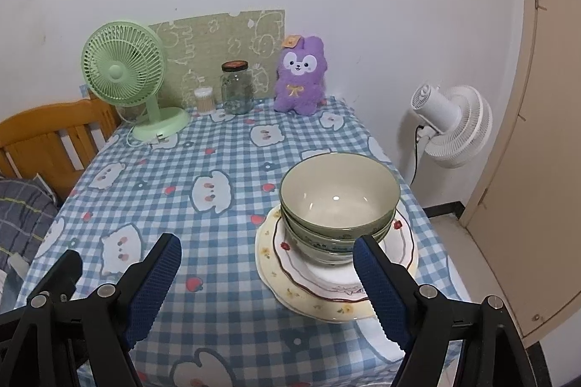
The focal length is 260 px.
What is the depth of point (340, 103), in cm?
74.0
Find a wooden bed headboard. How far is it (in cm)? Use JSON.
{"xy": [45, 141], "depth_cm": 74.2}
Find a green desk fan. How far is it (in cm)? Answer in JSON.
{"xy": [123, 73], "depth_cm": 47.8}
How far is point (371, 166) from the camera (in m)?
0.29
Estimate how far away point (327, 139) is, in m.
0.59
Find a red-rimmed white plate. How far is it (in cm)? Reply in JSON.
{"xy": [302, 270], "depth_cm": 28.0}
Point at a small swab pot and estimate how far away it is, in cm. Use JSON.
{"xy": [204, 101], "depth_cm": 69.7}
